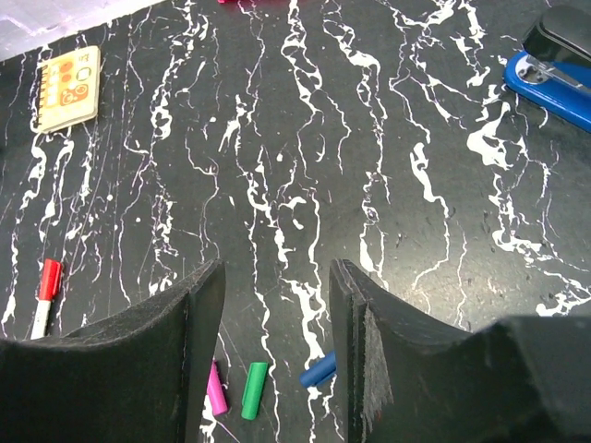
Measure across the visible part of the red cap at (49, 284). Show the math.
Actual span: about 4.0 cm
Edge pixels: (47, 300), (54, 260)
Span in pixels = sqrt((54 - 47)^2 + (300 - 260)^2) = 41 px
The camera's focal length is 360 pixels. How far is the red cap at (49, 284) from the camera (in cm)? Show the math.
Distance = focal length * actual span / span in pixels = 360 * 4.0 / 41 = 35.1 cm
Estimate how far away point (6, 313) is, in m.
0.373
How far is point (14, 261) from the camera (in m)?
0.390
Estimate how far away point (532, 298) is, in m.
0.247
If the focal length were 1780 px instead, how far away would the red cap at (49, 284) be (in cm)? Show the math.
Distance = focal length * actual span / span in pixels = 1780 * 4.0 / 41 = 173.7 cm
